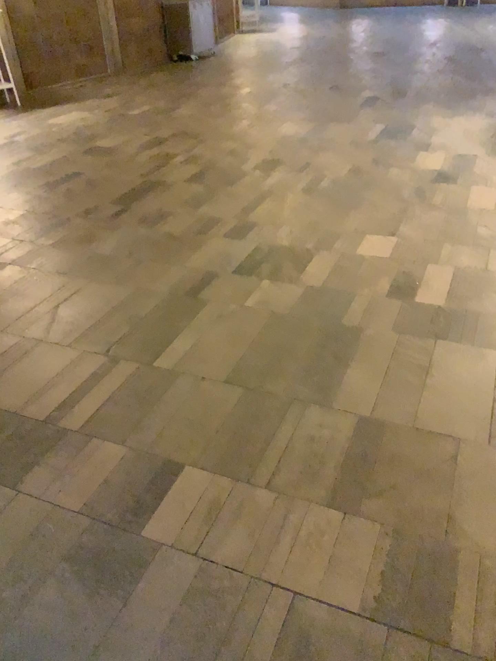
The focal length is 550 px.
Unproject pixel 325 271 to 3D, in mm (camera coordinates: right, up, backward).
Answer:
(441, 293, -3086)

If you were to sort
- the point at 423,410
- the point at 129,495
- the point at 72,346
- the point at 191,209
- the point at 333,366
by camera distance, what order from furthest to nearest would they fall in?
the point at 191,209 > the point at 72,346 > the point at 333,366 > the point at 423,410 > the point at 129,495

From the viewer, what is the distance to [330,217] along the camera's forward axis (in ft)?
12.3

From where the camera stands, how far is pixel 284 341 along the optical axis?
99.5 inches

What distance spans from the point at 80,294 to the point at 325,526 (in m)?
1.94

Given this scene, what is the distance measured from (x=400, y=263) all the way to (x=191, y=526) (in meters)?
2.00

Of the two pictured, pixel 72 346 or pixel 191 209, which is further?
pixel 191 209

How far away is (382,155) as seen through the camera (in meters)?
4.71

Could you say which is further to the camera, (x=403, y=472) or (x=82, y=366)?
(x=82, y=366)

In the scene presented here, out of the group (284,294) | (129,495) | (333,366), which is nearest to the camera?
(129,495)

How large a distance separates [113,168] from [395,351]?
3.46 metres

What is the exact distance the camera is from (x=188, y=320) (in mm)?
2723

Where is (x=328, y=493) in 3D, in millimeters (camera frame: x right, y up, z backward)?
(264, -553, -1793)

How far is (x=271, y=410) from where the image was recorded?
2141 millimetres

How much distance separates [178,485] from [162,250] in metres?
1.90

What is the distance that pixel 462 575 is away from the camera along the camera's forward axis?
1.51 metres

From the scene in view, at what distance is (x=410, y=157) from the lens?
461cm

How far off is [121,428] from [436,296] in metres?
1.67

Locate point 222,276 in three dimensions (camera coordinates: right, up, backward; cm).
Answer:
(-14, 27, -310)

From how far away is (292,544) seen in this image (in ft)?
5.39

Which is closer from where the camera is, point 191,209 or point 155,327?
point 155,327

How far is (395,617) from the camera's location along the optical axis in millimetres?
1434

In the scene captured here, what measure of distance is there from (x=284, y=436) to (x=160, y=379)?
62 centimetres
